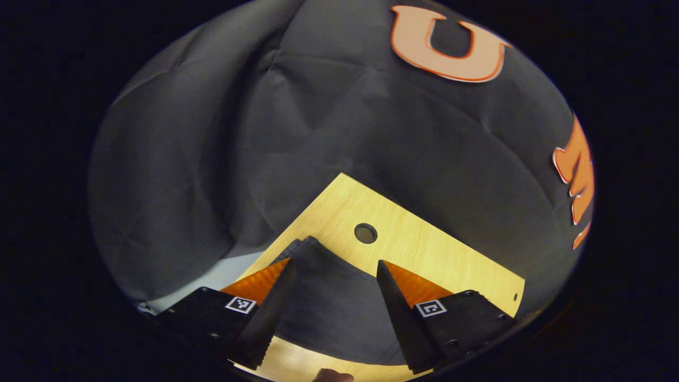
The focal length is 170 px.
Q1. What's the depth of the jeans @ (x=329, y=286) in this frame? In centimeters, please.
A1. 28.3

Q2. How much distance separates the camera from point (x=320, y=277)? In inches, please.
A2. 11.4

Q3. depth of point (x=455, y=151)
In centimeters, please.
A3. 30.0

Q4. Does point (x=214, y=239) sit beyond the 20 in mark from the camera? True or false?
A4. True

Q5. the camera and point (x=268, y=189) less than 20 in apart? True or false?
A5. False

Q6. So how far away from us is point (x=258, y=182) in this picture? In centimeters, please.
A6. 61.8

